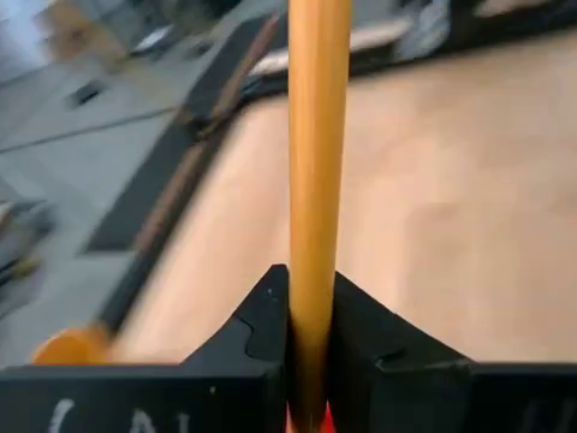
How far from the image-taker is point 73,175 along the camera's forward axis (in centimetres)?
304.9

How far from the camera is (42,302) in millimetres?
2016

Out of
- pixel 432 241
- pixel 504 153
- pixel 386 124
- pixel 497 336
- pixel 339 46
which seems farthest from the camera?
pixel 386 124

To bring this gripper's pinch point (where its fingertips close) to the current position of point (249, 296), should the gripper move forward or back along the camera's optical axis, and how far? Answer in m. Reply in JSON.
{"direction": "back", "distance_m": 0.026}

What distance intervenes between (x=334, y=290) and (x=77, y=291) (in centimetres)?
222.9

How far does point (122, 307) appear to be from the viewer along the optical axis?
443 millimetres

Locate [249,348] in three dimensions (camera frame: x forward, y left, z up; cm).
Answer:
(6.2, 0.6, -2.1)

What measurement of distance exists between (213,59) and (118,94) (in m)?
1.234

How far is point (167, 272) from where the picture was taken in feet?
1.576

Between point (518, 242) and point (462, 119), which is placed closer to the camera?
point (518, 242)

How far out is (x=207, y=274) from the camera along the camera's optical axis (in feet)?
1.482

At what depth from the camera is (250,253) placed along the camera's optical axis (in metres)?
0.452

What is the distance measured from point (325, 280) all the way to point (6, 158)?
497.0 cm

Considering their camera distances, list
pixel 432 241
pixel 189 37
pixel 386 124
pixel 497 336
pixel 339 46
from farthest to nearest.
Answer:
pixel 189 37, pixel 386 124, pixel 432 241, pixel 497 336, pixel 339 46

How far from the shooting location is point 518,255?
1.102ft

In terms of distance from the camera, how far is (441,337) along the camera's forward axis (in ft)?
1.022

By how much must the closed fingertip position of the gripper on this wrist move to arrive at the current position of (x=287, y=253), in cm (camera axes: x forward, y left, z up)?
(32.2, 0.4, -2.1)

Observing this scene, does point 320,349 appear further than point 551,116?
No

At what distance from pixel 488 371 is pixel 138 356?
42.9cm

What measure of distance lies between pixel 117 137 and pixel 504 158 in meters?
3.371

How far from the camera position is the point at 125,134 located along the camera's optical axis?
127.18 inches

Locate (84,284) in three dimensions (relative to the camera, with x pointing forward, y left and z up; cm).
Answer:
(199.2, 108.7, -36.2)

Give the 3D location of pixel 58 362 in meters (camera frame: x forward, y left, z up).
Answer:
(0.304, 0.189, -0.120)

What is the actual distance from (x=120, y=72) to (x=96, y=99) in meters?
0.577

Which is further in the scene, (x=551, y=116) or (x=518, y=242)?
(x=551, y=116)

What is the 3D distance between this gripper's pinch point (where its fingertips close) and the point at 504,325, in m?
0.256

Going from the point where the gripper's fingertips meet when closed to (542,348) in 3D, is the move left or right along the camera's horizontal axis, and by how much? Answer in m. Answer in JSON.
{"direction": "right", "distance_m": 0.175}
